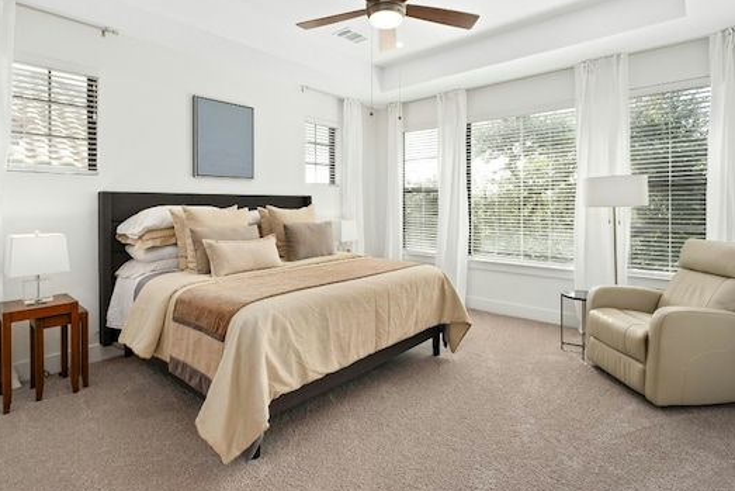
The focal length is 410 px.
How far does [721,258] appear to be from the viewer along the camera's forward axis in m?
2.83

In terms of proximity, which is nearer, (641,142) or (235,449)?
(235,449)

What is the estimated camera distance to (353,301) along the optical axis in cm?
264

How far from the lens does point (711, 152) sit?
3461 millimetres

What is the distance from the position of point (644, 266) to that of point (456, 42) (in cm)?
303

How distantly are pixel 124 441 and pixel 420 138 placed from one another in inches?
186

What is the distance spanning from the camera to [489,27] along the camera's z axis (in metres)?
4.03

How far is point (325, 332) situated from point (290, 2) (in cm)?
294

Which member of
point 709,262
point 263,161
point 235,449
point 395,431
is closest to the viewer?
point 235,449

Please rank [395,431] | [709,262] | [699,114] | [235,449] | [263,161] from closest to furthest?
[235,449] < [395,431] < [709,262] < [699,114] < [263,161]

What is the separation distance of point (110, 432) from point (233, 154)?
2779 mm

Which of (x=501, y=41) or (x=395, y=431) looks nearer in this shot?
(x=395, y=431)

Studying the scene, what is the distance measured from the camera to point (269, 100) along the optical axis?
4641mm

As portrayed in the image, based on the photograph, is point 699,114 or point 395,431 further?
point 699,114

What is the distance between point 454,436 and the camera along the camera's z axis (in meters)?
2.33

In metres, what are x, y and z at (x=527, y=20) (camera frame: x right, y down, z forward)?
(1.57, -2.20, 3.89)

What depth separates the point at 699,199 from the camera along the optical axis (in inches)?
144

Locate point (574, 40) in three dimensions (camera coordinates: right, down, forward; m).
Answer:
(1.91, -1.89, 3.67)

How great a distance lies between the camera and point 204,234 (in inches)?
131

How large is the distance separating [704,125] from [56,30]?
17.9 ft

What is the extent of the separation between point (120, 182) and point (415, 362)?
2.92 metres

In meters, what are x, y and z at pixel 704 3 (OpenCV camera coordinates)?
(2.50, -1.79, 2.92)

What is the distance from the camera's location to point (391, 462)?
6.94ft
